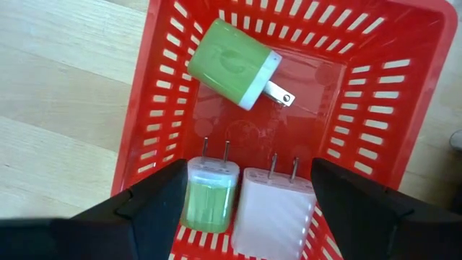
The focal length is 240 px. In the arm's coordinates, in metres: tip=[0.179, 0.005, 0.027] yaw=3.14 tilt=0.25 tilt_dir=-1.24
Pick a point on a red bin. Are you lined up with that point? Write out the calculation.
Red bin: at (433, 43)
Going straight down, the gripper lands at: (252, 150)
Error right in the picture: about 0.065 m
Error up in the picture: about 0.052 m
Picture right, in the arm's axes = (cos(yaw), sin(yaw)) = (cos(3.14), sin(3.14)) = (-1.000, 0.002)
Picture up, in the arm's axes = (-sin(yaw), cos(yaw)) = (-0.002, -1.000)
Move = error right * picture right + error up * picture up = 0.065 * (-1.000, 0.002) + 0.052 * (-0.002, -1.000) = (-0.065, -0.052) m
Target = tip + move = (0.179, 0.005) + (-0.065, -0.052) = (0.114, -0.047) m
Distance to move = sqrt((-0.065)^2 + (-0.052)^2) = 0.083 m
Lined up (within 0.02 m)? 0.083 >= 0.02, so no
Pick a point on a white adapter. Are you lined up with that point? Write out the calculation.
White adapter: at (274, 210)
Going straight down, the gripper lands at: (252, 150)
Error right in the picture: about 0.011 m
Error up in the picture: about -0.025 m
Picture right, in the arm's axes = (cos(yaw), sin(yaw)) = (cos(3.14), sin(3.14)) = (-1.000, 0.002)
Picture up, in the arm's axes = (-sin(yaw), cos(yaw)) = (-0.002, -1.000)
Move = error right * picture right + error up * picture up = 0.011 * (-1.000, 0.002) + (-0.025) * (-0.002, -1.000) = (-0.011, 0.025) m
Target = tip + move = (0.179, 0.005) + (-0.011, 0.025) = (0.168, 0.030) m
Distance to move = sqrt((-0.011)^2 + 0.025^2) = 0.027 m
Lined up (within 0.02 m)? 0.027 >= 0.02, so no
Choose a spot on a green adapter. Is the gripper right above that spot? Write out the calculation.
Green adapter: at (232, 62)
Going straight down, the gripper lands at: (252, 150)
Error right in the picture: about -0.010 m
Error up in the picture: about 0.049 m
Picture right, in the arm's axes = (cos(yaw), sin(yaw)) = (cos(3.14), sin(3.14)) = (-1.000, 0.002)
Picture up, in the arm's axes = (-sin(yaw), cos(yaw)) = (-0.002, -1.000)
Move = error right * picture right + error up * picture up = -0.010 * (-1.000, 0.002) + 0.049 * (-0.002, -1.000) = (0.010, -0.049) m
Target = tip + move = (0.179, 0.005) + (0.010, -0.049) = (0.189, -0.044) m
Distance to move = sqrt(0.010^2 + (-0.049)^2) = 0.050 m
Lined up (within 0.02 m)? 0.050 >= 0.02, so no
